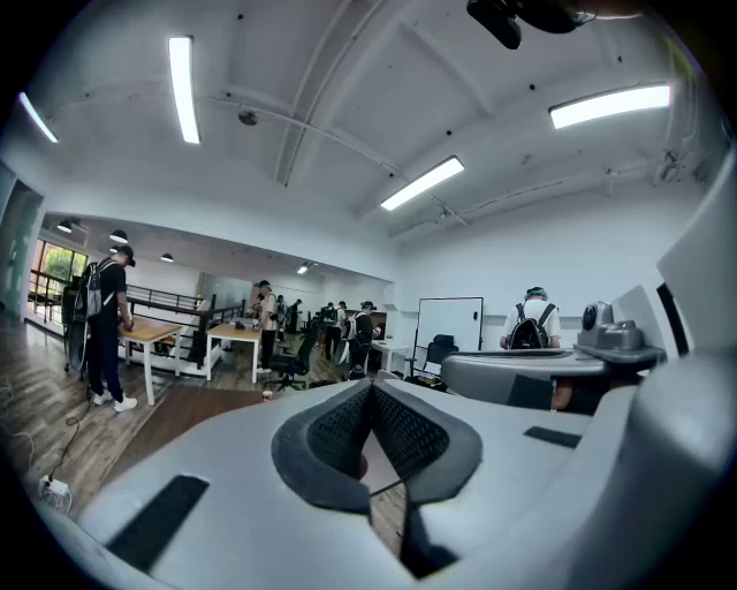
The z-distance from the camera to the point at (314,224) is 295.1 centimetres.
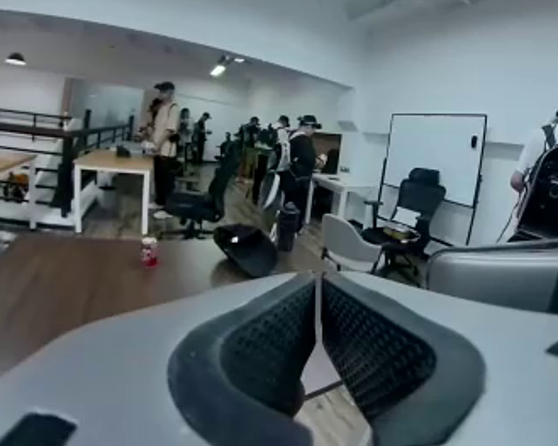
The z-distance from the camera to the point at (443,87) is 216.5 centimetres.
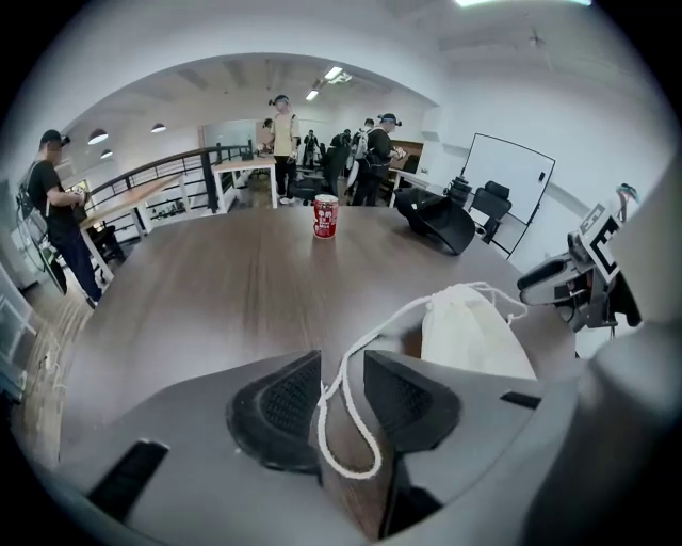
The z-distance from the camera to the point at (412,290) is 26.9 centimetres.
